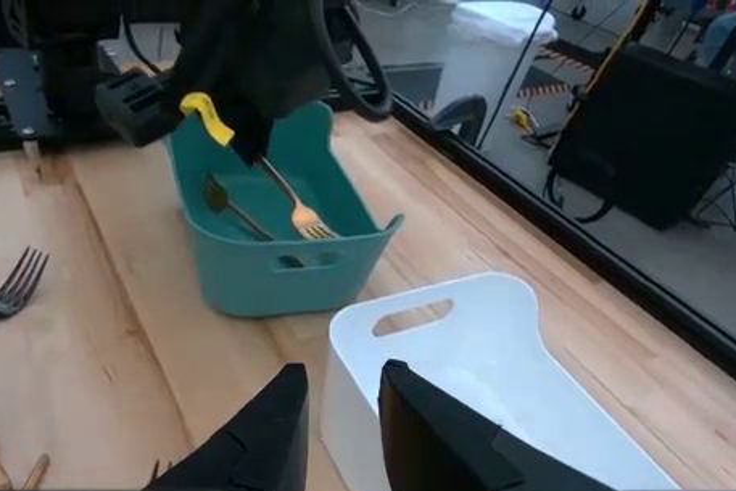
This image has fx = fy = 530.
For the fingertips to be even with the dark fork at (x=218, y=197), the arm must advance 14.1 inches.
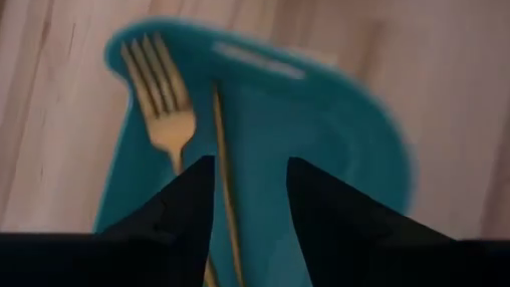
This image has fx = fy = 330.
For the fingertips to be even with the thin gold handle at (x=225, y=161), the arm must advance 3.5 inches.
